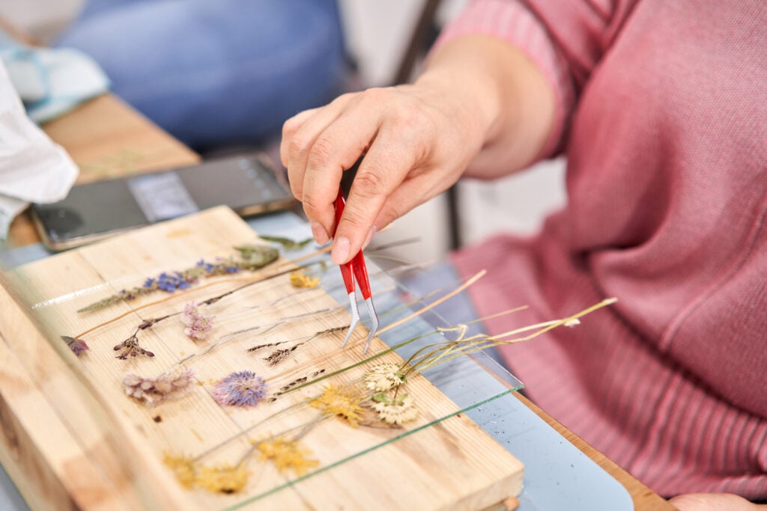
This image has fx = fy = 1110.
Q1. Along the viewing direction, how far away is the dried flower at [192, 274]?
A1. Around 55 cm.

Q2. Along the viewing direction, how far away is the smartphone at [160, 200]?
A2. Around 66 cm.

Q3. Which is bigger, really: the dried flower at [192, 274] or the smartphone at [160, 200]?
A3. Probably the smartphone.

